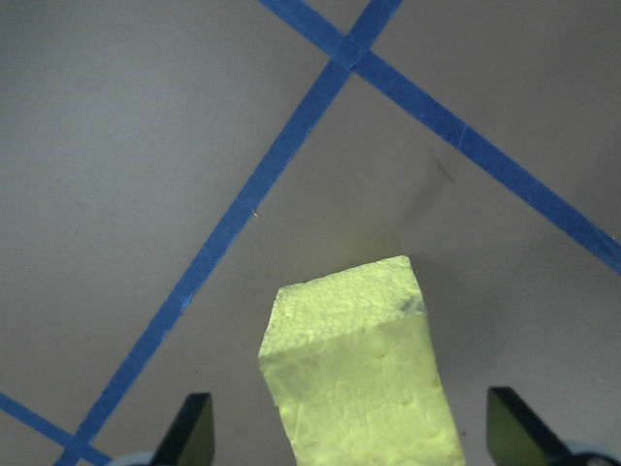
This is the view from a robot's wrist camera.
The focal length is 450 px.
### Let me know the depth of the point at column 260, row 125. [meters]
0.184 meters

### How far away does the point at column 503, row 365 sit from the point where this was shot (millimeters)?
210 millimeters

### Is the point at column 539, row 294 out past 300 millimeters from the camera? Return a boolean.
False

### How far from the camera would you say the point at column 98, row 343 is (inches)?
8.6 inches

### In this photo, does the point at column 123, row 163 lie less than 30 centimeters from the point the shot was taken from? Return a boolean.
True

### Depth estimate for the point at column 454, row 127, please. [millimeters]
181 millimeters

